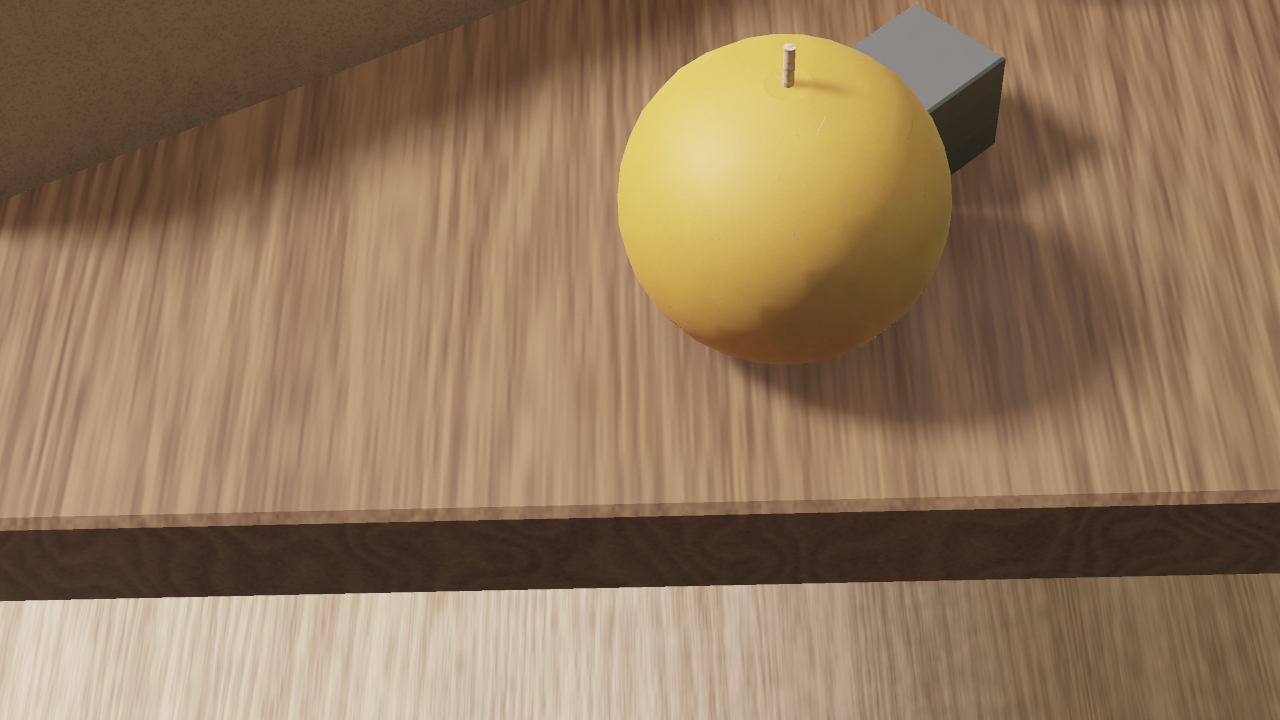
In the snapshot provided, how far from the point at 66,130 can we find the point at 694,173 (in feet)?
0.56

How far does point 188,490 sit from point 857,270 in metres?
0.15

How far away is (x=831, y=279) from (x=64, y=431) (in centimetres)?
17.4

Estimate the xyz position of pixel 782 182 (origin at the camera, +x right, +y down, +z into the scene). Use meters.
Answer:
(0.029, -0.036, 0.457)

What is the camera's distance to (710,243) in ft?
1.52

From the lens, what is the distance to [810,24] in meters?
0.58

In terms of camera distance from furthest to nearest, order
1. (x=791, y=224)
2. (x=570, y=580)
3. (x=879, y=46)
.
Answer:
(x=879, y=46)
(x=570, y=580)
(x=791, y=224)

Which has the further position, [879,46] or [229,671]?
[229,671]

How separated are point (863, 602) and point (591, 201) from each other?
842 mm

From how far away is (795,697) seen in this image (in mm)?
1307

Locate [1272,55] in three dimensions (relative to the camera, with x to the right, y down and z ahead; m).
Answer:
(0.162, -0.078, 0.571)

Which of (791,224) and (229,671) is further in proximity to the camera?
(229,671)

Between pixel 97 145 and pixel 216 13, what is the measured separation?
0.04m

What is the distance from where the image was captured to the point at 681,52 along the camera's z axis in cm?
57.7

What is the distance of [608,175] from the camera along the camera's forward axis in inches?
21.56

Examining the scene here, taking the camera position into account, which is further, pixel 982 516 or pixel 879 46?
pixel 879 46

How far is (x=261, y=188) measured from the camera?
0.55 metres

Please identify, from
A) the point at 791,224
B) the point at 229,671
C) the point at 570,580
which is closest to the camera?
the point at 791,224

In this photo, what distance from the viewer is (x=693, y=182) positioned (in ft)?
1.52

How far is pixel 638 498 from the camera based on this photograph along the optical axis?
1.579 ft

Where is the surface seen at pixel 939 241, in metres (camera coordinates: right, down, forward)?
(0.064, -0.025, 0.479)

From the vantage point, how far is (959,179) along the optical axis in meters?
0.54

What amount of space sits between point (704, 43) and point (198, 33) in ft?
0.42
